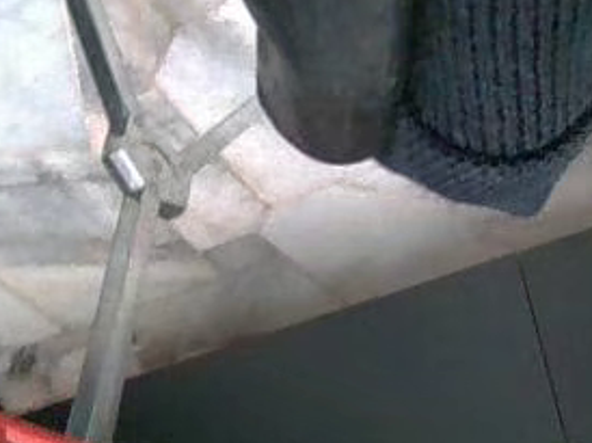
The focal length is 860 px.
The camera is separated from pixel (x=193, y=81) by 98 cm.
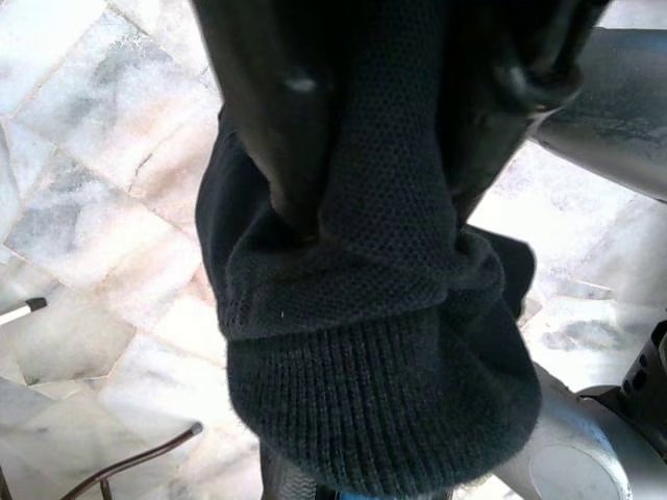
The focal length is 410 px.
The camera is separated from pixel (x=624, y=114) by 23 cm.
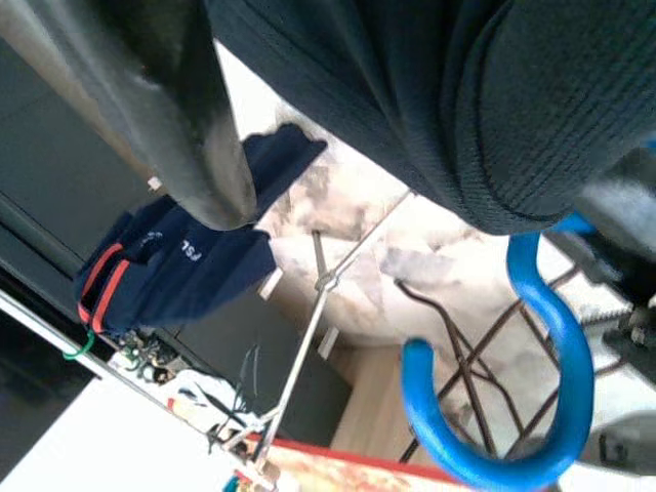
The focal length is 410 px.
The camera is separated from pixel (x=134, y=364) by 142 cm.
